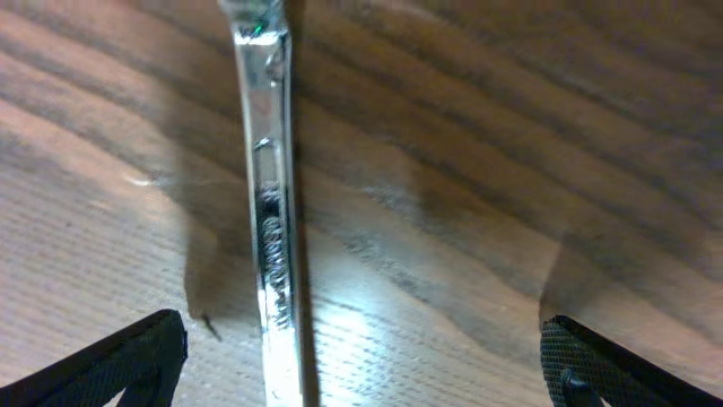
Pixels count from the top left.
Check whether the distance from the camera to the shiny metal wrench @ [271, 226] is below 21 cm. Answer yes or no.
Yes
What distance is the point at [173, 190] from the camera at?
Approximately 9.2 cm
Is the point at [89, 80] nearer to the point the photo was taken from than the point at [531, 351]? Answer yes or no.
Yes
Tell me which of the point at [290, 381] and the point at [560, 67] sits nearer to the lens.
The point at [560, 67]
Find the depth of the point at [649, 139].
Approximately 8.4 cm
